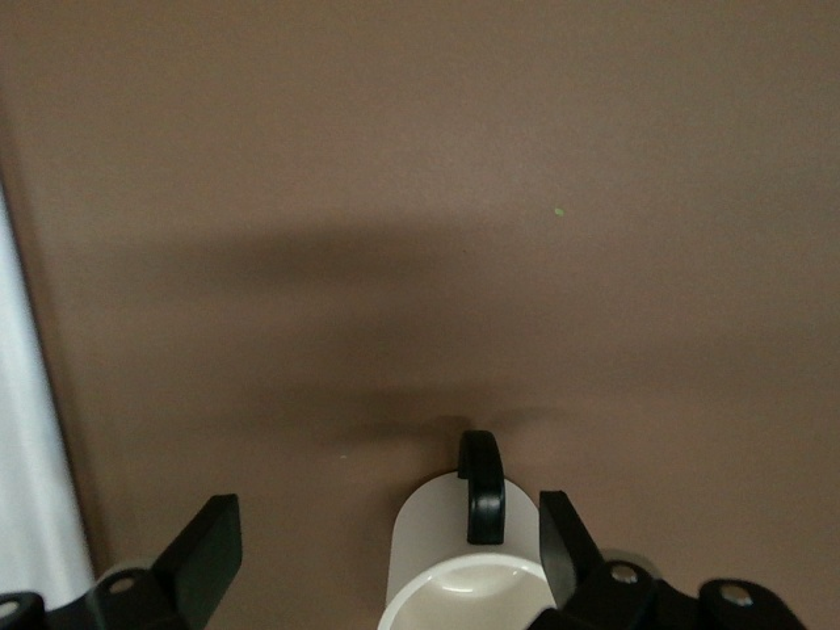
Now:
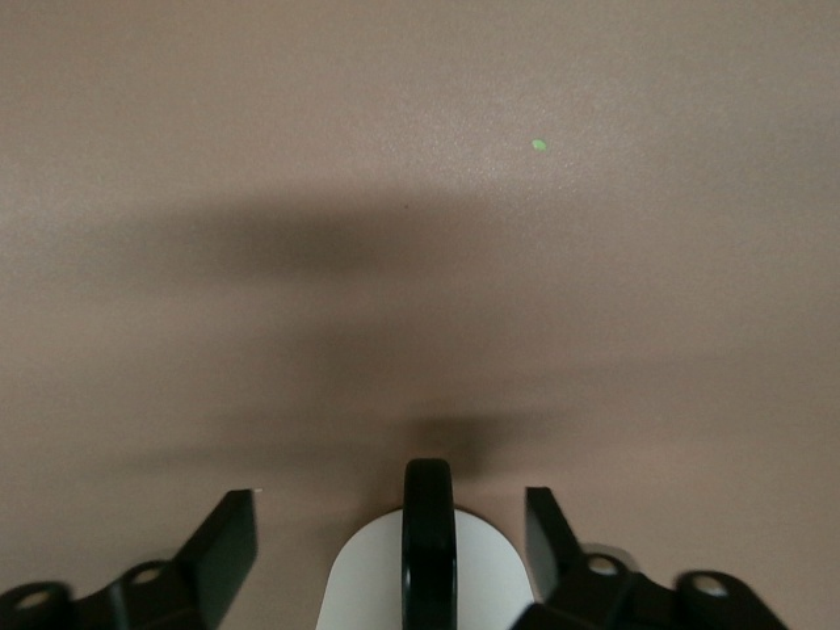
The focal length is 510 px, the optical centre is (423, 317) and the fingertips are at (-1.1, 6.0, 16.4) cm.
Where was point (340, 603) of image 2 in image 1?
[406, 549]
